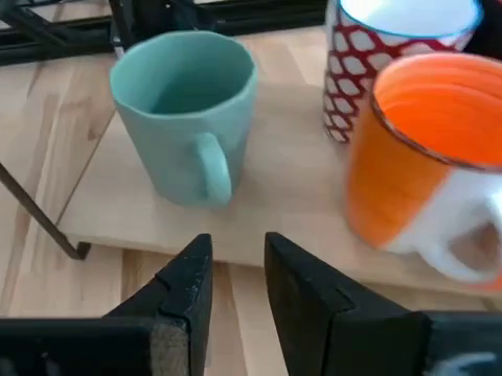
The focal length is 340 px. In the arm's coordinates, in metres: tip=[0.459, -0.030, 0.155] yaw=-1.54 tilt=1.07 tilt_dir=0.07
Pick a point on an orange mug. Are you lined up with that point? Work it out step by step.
Orange mug: at (446, 171)
Spot straight below the gripper: (239, 367)
Error right in the picture ≈ 0.093 m
Error up in the picture ≈ 0.045 m
Picture right, in the arm's axes = (cos(yaw), sin(yaw)) = (cos(-1.54), sin(-1.54)) = (0.031, -1.000)
Picture up, in the arm's axes = (-sin(yaw), cos(yaw)) = (1.000, 0.031)
Move = error right * picture right + error up * picture up = 0.093 * (0.031, -1.000) + 0.045 * (1.000, 0.031) = (0.048, -0.092) m
Goal = tip + move = (0.459, -0.030) + (0.048, -0.092) = (0.507, -0.122) m
Length of the move = sqrt(0.048^2 + (-0.092)^2) = 0.104 m
Lined up (within 0.02 m)? 0.104 >= 0.02, so no
